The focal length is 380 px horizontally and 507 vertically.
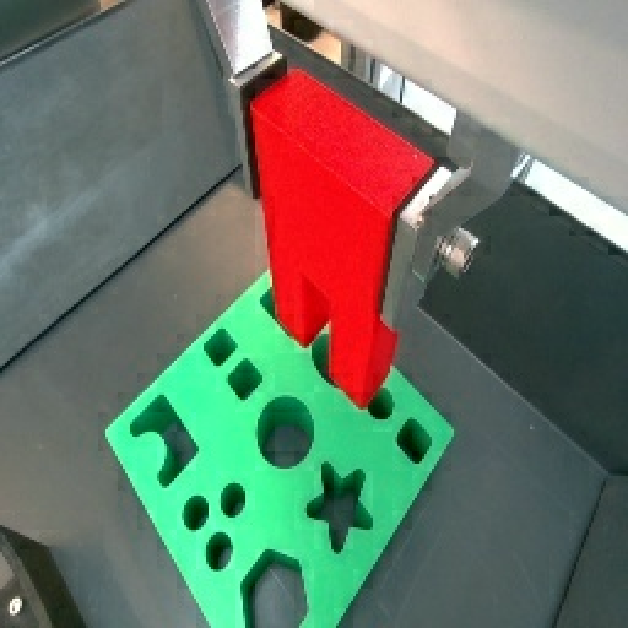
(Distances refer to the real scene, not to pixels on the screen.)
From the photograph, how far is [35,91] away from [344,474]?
0.47m

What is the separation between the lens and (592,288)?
1.047 feet

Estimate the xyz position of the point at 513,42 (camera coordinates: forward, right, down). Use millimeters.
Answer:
(63, 34, -34)

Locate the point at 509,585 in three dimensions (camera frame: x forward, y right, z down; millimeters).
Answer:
(338, 180, 182)

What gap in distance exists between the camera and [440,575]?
34.2 cm

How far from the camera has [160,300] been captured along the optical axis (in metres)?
0.47

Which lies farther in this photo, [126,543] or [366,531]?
[126,543]

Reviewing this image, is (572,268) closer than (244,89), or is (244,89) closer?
(244,89)

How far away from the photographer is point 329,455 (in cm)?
33.9

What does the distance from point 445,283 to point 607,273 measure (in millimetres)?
149

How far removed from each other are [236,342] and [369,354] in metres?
0.26

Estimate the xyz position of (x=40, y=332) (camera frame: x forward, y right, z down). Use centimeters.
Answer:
(44.6, -31.3, 1.6)

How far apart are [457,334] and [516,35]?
412 millimetres

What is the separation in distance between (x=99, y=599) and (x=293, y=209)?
340 millimetres

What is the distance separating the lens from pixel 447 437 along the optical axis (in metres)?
0.35

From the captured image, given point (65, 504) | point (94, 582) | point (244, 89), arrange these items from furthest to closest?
point (65, 504) > point (94, 582) > point (244, 89)

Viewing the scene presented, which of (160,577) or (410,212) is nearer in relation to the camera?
(410,212)

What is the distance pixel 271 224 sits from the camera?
158 millimetres

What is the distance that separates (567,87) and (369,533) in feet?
0.98

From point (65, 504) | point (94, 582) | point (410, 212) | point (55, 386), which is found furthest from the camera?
point (55, 386)

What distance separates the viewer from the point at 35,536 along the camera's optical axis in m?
0.35

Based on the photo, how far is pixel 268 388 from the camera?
367 mm

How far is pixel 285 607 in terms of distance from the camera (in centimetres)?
32.9
